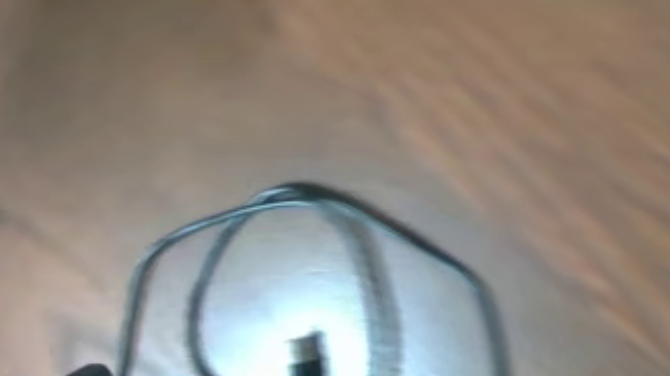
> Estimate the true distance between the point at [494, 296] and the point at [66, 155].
Around 276 millimetres, point to point.
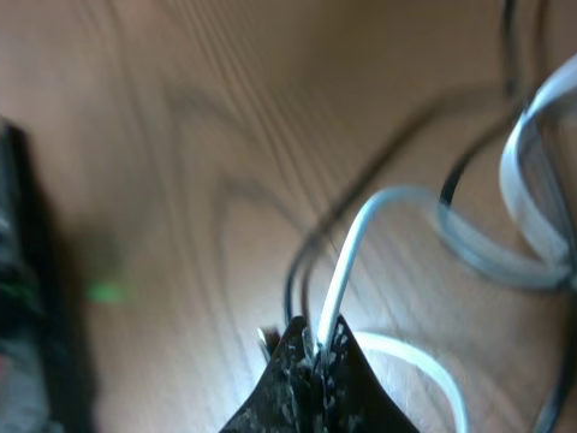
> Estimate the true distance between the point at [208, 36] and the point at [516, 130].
Around 231 millimetres, point to point.
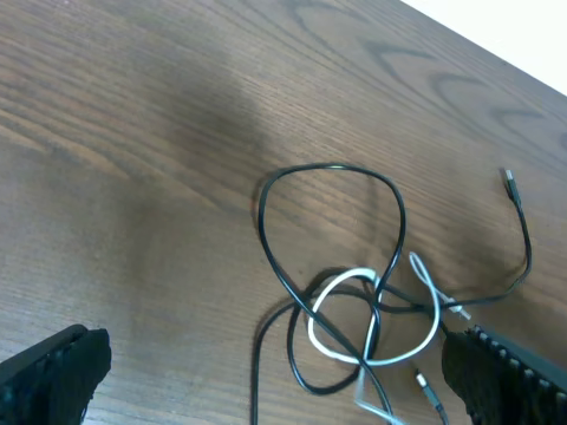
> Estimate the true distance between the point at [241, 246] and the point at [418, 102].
Around 286 millimetres, point to point.
